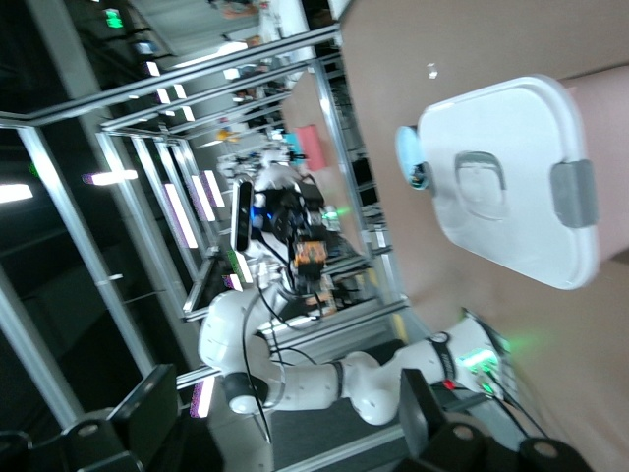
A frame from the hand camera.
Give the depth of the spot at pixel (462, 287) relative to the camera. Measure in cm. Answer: 107.0
